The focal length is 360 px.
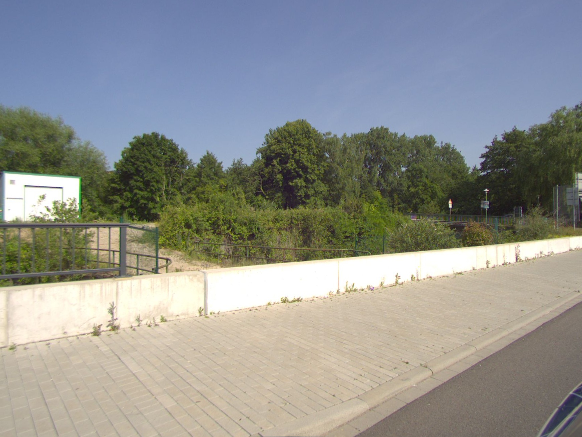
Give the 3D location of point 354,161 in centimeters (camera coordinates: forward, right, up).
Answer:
(6367, 1126, 966)

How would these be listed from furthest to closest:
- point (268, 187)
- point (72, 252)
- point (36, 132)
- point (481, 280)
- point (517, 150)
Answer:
point (268, 187) > point (517, 150) > point (36, 132) > point (72, 252) > point (481, 280)

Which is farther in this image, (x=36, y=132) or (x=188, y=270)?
(x=36, y=132)

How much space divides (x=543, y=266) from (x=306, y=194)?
166 feet

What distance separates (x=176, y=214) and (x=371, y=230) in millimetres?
18590

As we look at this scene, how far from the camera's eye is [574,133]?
43086 millimetres

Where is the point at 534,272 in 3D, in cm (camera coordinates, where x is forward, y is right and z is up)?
(938, 631, -134)

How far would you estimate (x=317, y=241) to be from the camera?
24.9 m

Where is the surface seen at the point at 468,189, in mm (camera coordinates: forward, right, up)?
(59832, 29401, 4639)

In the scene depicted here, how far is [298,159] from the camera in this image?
58742mm

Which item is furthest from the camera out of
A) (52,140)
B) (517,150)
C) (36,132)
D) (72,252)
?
(517,150)

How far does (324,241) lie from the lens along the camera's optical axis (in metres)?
24.1

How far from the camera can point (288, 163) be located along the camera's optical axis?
2305 inches

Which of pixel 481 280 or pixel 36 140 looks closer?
pixel 481 280

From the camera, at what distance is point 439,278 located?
8.49m

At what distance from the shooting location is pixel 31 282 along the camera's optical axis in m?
12.2

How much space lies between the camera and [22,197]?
33425mm

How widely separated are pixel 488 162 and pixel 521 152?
9655mm

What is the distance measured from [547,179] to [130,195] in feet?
187

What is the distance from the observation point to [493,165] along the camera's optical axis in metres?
60.9

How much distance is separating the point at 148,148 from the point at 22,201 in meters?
20.1

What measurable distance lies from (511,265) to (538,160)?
144 ft

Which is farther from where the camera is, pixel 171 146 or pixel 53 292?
pixel 171 146
